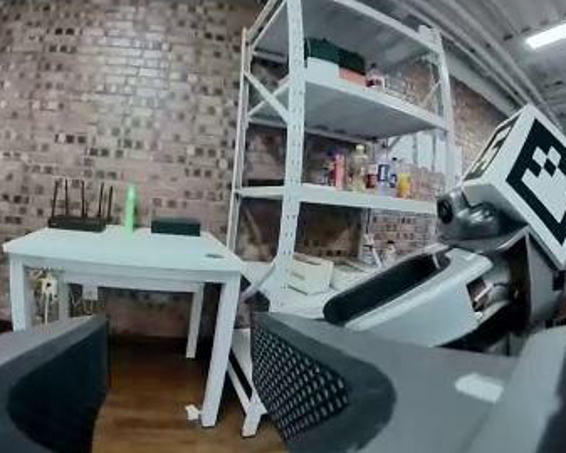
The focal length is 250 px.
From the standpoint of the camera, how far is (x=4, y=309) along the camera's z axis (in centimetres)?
84.5

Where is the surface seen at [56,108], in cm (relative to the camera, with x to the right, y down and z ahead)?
(-113.4, -61.8, 85.9)

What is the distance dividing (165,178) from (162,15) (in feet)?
3.281

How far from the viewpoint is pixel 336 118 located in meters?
1.315

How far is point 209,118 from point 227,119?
0.356 feet

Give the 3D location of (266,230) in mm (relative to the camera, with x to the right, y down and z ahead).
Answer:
(-96, 25, 1523)

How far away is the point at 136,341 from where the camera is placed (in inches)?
49.19

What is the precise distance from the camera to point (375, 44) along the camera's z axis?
1215mm

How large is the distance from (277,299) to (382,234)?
53.15 inches

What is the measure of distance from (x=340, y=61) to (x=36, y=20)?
5.498 feet

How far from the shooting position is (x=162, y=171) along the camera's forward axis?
3.925 ft

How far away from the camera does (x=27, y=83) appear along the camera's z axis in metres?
0.743

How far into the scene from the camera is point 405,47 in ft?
3.982

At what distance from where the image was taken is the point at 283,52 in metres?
1.367

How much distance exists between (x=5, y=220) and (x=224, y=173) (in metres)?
1.275

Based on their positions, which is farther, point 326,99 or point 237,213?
point 237,213

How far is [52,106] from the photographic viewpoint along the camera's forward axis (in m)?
0.848

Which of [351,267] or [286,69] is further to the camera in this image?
[286,69]

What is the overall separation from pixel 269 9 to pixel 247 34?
11.23 inches

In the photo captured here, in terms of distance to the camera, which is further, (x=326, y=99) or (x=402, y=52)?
(x=402, y=52)

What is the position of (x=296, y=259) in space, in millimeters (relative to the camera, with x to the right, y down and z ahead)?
(57, 134, 1085)
